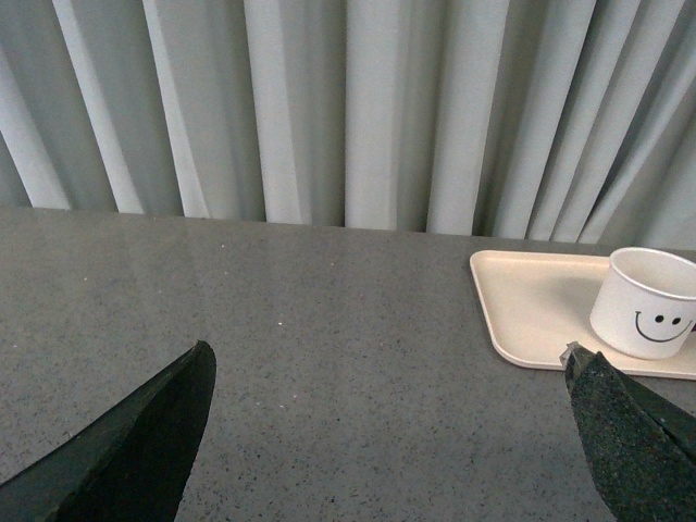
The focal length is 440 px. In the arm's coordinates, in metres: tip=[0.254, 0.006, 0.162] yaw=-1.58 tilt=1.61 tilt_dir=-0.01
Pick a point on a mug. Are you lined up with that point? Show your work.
Mug: pixel (644, 310)
Going straight down, the gripper lands: below the picture
Gap right in the picture ≈ 0.274 m
Gap up in the picture ≈ 0.257 m
Picture right, in the arm's axes = (cos(yaw), sin(yaw)) = (cos(-1.58), sin(-1.58)) = (-0.009, -1.000)
Picture up, in the arm's axes = (-sin(yaw), cos(yaw)) = (1.000, -0.009)
Move = gap right · picture right + gap up · picture up = 0.274 · (-0.009, -1.000) + 0.257 · (1.000, -0.009) = (0.255, -0.276) m
Target = tip + move = (0.254, 0.006) + (0.255, -0.276) = (0.509, -0.270) m
Length of the move = √(0.255² + (-0.276)²) = 0.376 m
Lined up (within 0.02 m)? 0.376 ≥ 0.02, so no
